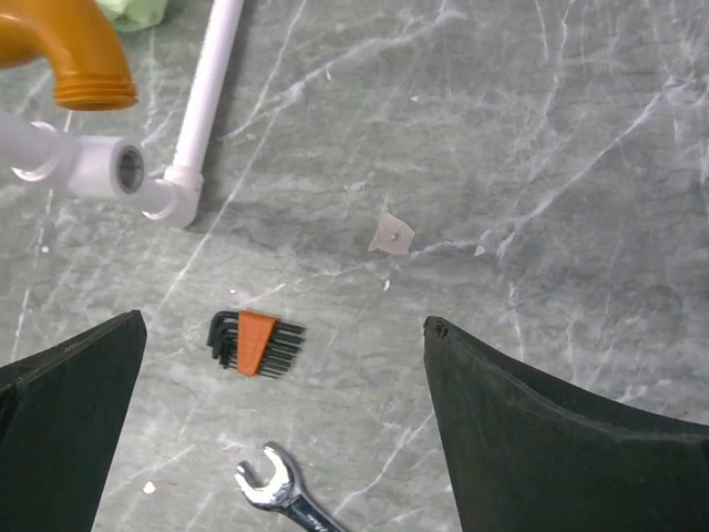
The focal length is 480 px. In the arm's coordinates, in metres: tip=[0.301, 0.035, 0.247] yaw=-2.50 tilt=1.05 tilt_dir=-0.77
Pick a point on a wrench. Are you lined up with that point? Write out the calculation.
Wrench: pixel (280, 492)
Spot straight below the gripper: (375, 332)
Error right in the image ≈ -0.076 m
Error up in the image ≈ -0.123 m
Image right, in the arm's axes = (cos(yaw), sin(yaw)) = (cos(-2.50), sin(-2.50)) = (-0.801, -0.598)
Image up, in the arm's axes = (-sin(yaw), cos(yaw)) = (0.598, -0.801)
Move = error right * image right + error up * image up = -0.076 * (-0.801, -0.598) + (-0.123) * (0.598, -0.801) = (-0.013, 0.144) m
Target = tip + move = (0.301, 0.035) + (-0.013, 0.144) = (0.288, 0.179) m
Length of the move = sqrt((-0.013)^2 + 0.144^2) = 0.145 m
Lined up (within 0.02 m)? 0.145 >= 0.02, so no
